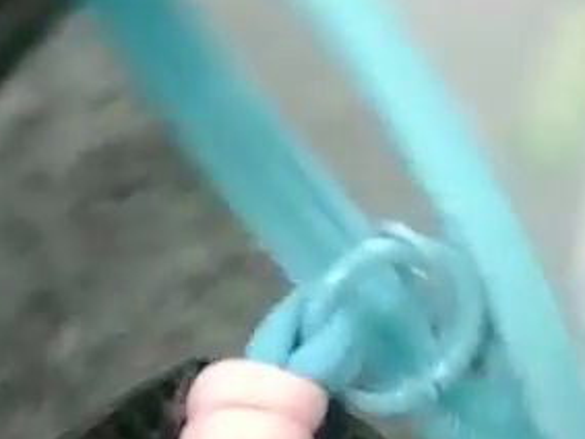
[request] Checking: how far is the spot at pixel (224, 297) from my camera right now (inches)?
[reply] 9.0 inches
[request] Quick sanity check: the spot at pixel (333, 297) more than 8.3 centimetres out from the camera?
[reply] yes
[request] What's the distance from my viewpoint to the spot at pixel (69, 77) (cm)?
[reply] 23.7 centimetres
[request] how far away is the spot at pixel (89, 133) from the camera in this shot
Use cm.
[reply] 23.4 centimetres
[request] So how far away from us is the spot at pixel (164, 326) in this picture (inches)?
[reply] 8.9 inches
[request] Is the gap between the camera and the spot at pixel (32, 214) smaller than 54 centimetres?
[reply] yes
